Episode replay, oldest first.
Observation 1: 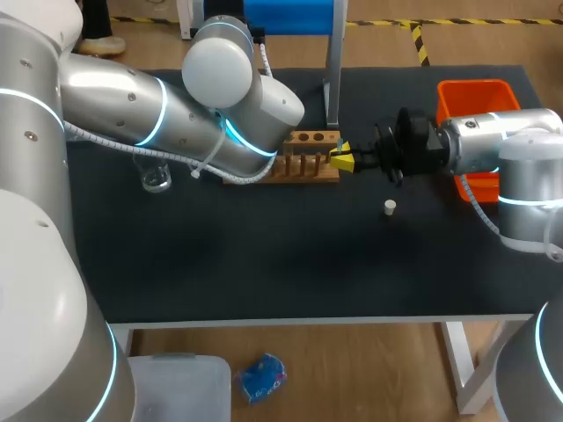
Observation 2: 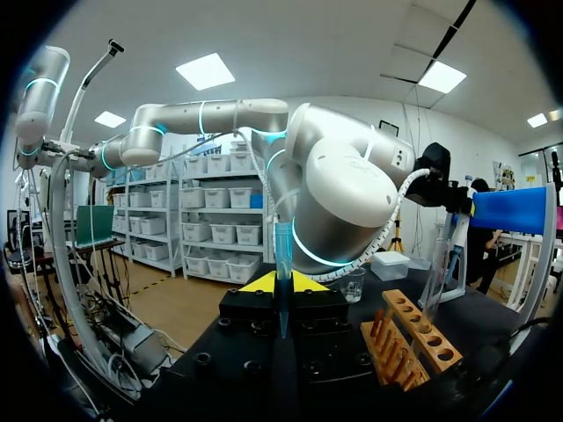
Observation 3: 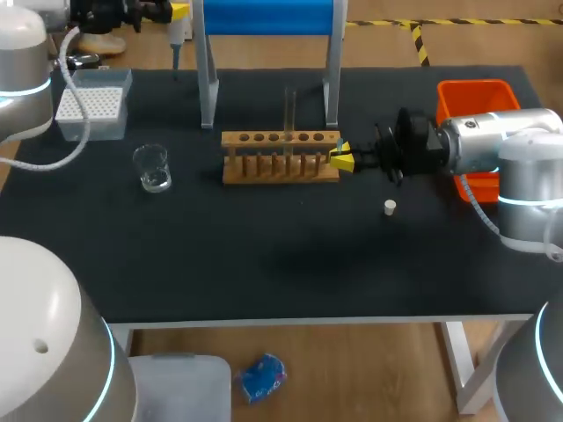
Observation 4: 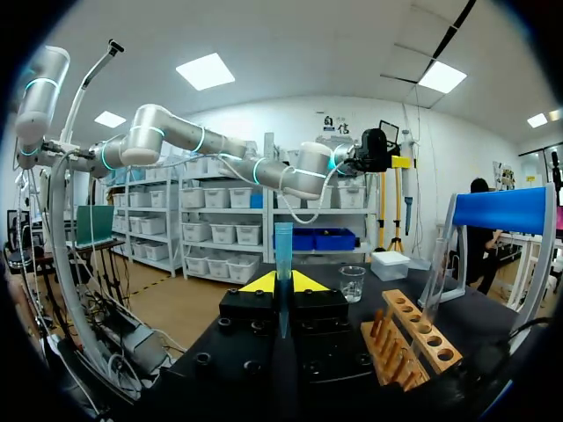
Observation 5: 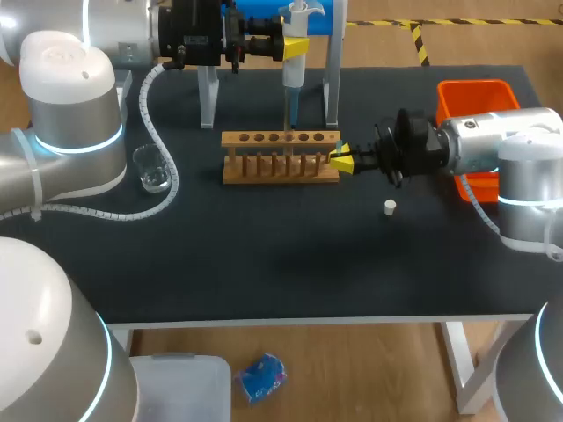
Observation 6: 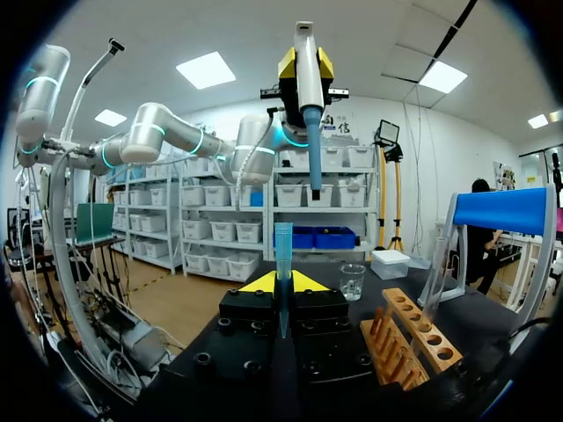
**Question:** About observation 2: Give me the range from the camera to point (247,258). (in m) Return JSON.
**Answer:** {"value_m": 2.22}

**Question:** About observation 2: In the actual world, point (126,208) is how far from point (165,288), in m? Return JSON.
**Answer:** {"value_m": 1.68}

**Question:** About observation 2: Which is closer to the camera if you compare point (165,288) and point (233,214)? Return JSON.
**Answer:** {"value": "point (165,288)"}

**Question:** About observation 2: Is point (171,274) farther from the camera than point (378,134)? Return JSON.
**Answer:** {"value": true}

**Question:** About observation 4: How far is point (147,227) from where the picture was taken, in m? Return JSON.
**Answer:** {"value_m": 2.24}

